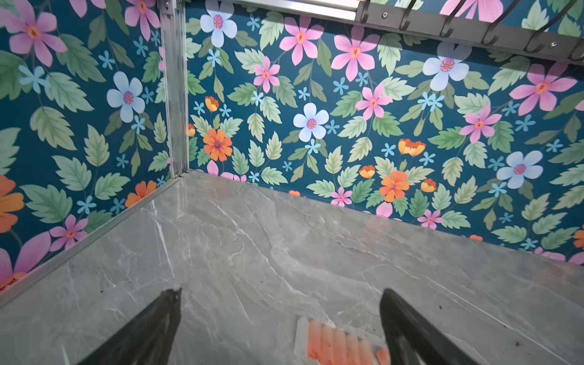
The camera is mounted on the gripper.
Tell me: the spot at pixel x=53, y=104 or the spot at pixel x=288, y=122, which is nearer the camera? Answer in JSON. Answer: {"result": "spot at pixel x=53, y=104"}
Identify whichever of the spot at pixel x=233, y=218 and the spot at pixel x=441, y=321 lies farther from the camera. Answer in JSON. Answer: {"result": "spot at pixel x=233, y=218"}
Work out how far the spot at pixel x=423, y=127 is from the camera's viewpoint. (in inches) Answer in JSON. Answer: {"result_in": 19.0}
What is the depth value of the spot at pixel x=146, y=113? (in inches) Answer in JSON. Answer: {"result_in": 18.8}
